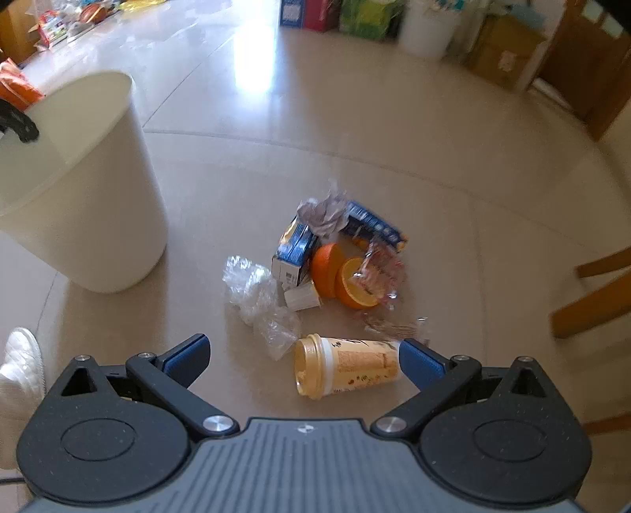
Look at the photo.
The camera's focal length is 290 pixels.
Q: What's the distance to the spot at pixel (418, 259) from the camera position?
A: 46.8 cm.
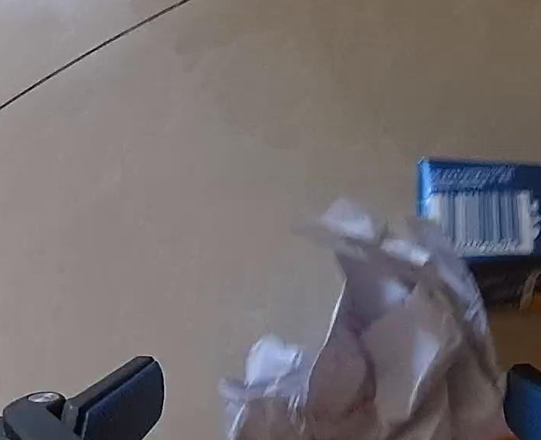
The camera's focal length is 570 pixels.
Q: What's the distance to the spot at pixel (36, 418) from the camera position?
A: 8.6 cm.
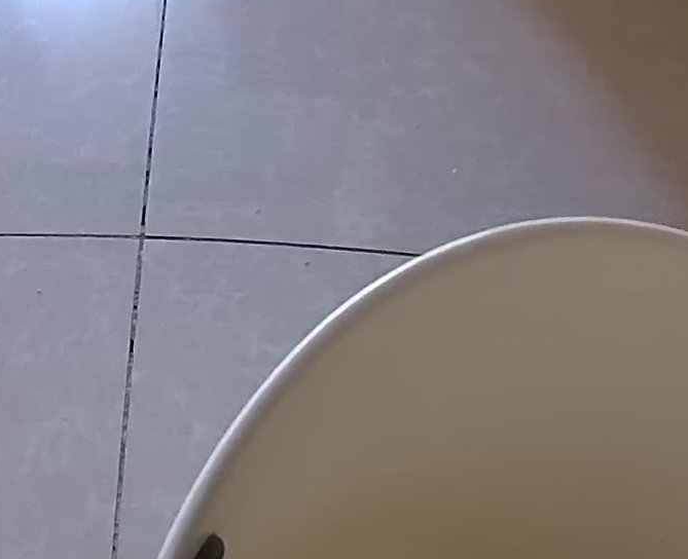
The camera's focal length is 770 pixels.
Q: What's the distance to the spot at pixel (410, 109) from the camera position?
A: 55.5 cm.
